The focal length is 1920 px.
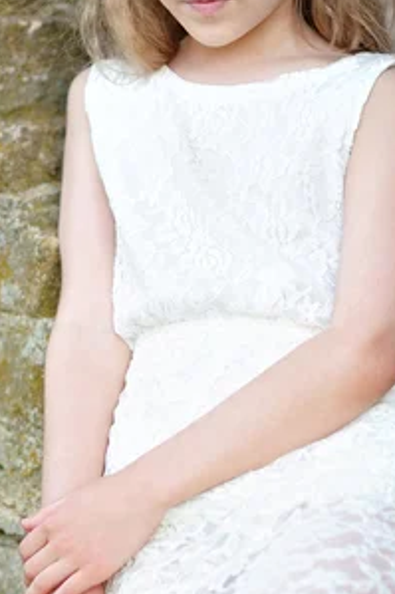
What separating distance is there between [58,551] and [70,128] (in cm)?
70

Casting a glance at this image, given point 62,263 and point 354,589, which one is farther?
point 62,263

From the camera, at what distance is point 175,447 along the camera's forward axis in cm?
261

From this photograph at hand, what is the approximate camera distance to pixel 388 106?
2.69 m

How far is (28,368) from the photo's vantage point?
3068mm

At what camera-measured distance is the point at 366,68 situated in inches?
108

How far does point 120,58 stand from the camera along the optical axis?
9.77 ft

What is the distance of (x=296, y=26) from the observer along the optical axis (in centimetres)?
287

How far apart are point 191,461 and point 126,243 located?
0.43 m

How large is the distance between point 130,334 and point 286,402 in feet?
1.27

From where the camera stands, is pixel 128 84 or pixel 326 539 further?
pixel 128 84

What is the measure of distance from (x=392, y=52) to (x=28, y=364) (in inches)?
29.7

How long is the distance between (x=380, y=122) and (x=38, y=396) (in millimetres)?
752

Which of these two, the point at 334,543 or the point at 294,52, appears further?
the point at 294,52

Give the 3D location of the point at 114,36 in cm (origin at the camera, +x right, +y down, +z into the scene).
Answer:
(-13, -40, 296)

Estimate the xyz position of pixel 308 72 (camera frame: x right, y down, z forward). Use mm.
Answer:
(162, -326, 2794)

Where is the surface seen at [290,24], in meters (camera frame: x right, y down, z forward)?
(0.14, -0.41, 2.87)

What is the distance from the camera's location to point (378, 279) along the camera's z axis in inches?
103

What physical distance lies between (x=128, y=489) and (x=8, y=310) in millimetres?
589

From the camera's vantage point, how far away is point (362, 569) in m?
2.40

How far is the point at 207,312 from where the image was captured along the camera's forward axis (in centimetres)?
281
